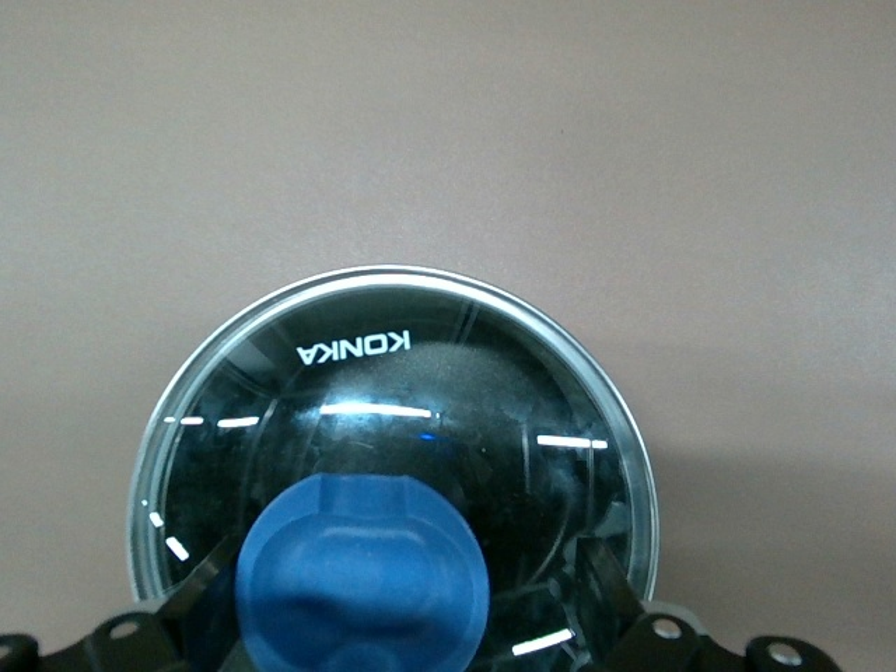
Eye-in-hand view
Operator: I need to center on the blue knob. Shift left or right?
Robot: Left
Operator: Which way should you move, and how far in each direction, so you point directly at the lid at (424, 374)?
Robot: Right 1 millimeter and up 49 millimeters
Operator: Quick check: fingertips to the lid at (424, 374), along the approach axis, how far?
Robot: 28 millimeters
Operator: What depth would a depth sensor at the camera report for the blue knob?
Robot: 128 millimeters
